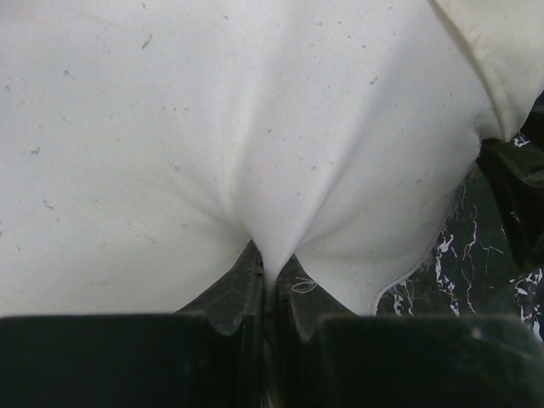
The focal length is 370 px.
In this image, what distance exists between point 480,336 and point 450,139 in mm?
136

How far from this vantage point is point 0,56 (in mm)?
134

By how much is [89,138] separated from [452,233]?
1.117 feet

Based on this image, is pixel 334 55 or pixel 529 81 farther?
pixel 529 81

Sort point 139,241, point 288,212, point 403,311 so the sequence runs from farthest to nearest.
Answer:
point 403,311 → point 139,241 → point 288,212

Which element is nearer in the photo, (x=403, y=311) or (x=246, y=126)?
(x=246, y=126)

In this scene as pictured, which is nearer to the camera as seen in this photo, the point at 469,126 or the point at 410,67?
the point at 410,67

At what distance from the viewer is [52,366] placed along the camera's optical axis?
0.031 meters

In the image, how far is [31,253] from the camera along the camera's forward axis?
142 mm

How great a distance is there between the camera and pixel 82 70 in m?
0.132

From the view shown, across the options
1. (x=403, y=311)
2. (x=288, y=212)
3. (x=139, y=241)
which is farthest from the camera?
(x=403, y=311)

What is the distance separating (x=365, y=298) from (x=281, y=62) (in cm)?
10.2

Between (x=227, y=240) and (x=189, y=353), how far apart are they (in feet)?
0.337

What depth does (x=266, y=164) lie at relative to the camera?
0.123m

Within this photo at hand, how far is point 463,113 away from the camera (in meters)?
0.149

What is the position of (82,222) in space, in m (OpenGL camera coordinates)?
(-0.072, -0.007, -0.140)

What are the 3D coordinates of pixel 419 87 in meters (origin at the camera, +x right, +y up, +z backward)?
(0.055, 0.043, -0.135)

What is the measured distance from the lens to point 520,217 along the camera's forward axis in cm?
17.5

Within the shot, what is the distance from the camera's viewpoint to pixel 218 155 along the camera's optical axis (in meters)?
0.128

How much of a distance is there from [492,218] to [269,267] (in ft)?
1.125

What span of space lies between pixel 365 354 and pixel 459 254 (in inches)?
14.94

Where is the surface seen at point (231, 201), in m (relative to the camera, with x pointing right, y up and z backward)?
(-0.014, 0.001, -0.127)

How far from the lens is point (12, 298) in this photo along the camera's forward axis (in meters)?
0.145
